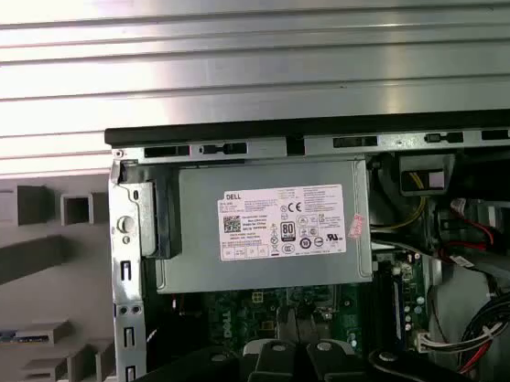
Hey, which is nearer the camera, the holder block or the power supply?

The power supply

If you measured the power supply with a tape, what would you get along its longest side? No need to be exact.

5 in

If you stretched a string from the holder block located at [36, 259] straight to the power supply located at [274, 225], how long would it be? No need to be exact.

10 in

